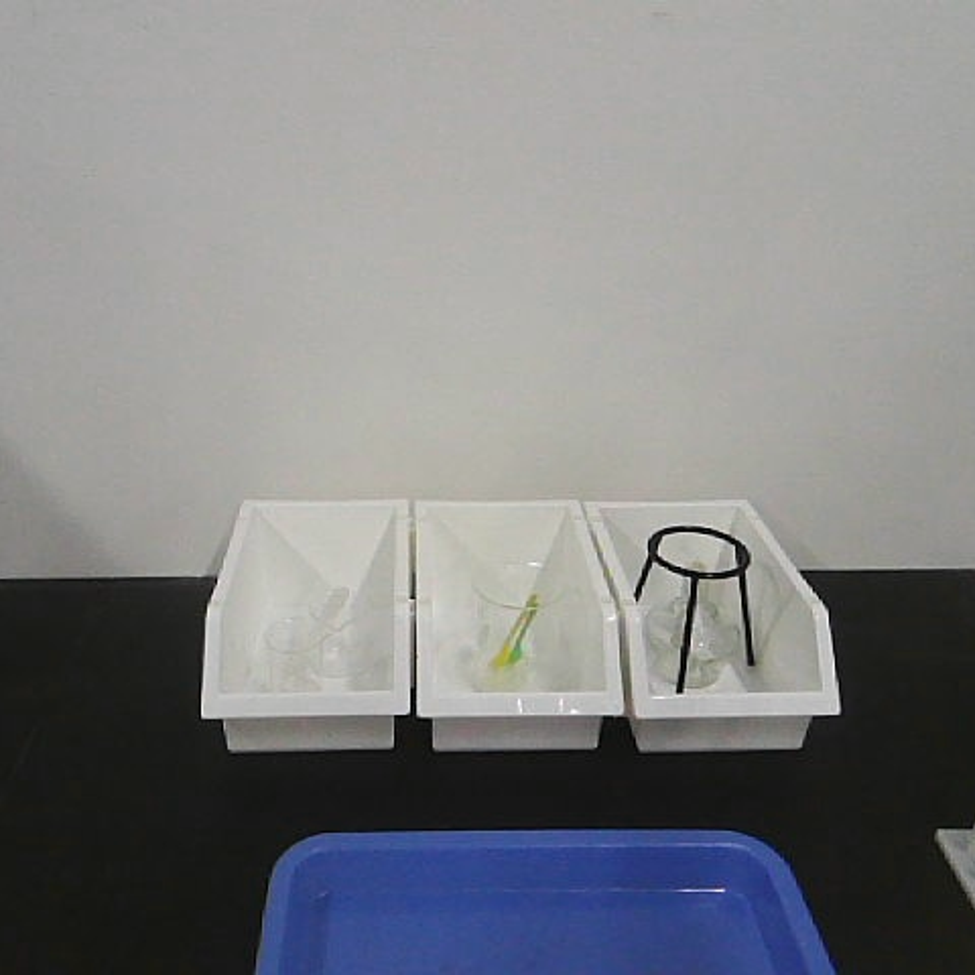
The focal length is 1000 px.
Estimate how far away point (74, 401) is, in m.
0.942
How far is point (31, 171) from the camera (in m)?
0.858
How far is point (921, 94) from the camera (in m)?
0.847
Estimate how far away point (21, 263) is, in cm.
89.5
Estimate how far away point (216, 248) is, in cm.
88.3
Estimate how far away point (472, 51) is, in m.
0.827
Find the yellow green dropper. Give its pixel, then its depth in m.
(510, 655), 0.859 m
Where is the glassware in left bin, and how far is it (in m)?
(297, 653), 0.884 m
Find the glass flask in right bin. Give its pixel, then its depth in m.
(713, 663), 0.864 m
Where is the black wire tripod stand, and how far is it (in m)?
(655, 561), 0.927 m
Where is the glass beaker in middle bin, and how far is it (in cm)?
(508, 606), 93.8 cm
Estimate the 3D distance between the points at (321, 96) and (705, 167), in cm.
33.6
